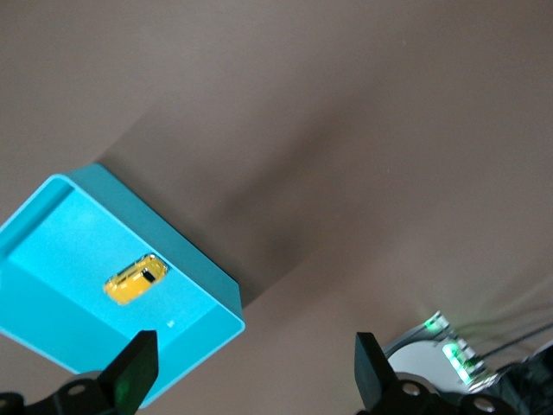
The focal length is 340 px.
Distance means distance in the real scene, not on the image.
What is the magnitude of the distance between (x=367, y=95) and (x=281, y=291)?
35.2 cm

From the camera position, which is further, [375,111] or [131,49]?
[375,111]

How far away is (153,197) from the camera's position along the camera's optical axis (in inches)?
19.81

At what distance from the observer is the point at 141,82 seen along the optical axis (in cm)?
44.0

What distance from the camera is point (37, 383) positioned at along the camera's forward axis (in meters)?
0.620

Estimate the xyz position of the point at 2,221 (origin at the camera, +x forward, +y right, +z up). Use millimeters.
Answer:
(494, -412, -16)

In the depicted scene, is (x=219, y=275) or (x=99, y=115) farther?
(x=219, y=275)

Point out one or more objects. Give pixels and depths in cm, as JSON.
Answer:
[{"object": "bin", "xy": [200, 264], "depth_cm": 50.9}]

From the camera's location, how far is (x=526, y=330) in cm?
69.7

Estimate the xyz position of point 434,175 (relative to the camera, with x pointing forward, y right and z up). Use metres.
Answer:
(0.537, 0.250, 0.057)

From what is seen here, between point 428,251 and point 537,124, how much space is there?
0.855 feet

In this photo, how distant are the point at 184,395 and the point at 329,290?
368mm

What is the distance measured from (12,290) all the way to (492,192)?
0.768 meters

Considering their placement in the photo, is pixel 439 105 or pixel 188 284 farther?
pixel 188 284

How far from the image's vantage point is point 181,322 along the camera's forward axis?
0.599 metres

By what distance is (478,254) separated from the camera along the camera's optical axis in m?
0.608

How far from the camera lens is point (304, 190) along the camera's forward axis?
524 mm

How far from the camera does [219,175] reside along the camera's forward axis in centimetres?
50.0
